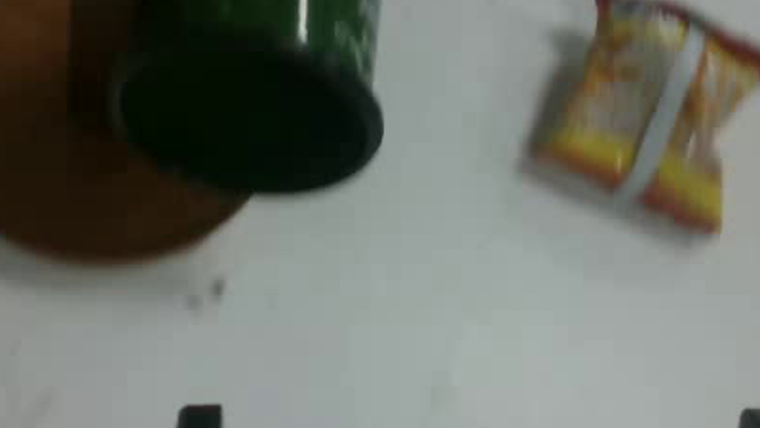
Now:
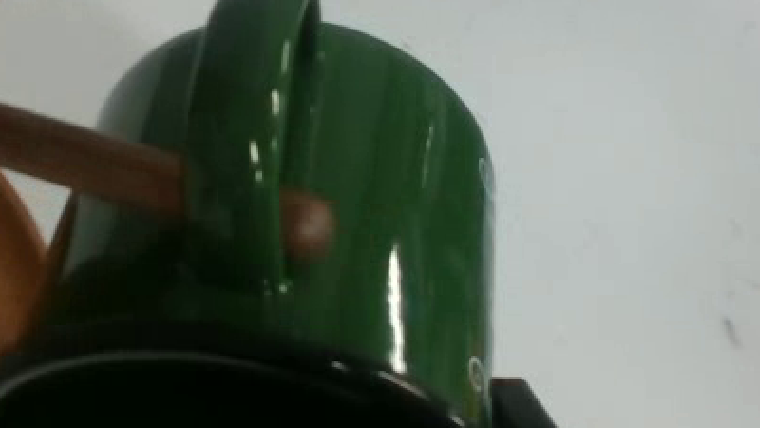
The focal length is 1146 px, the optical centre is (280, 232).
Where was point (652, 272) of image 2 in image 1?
out of view
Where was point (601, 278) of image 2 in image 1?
out of view
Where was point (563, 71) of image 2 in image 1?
out of view
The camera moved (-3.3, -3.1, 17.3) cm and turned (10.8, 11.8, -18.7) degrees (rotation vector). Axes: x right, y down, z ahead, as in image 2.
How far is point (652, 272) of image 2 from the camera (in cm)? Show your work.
Match in image 1: out of view, so can't triangulate
Estimated depth ≈ 46.5 cm
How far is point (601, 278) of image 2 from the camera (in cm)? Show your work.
Match in image 1: out of view, so can't triangulate
Estimated depth ≈ 44.8 cm
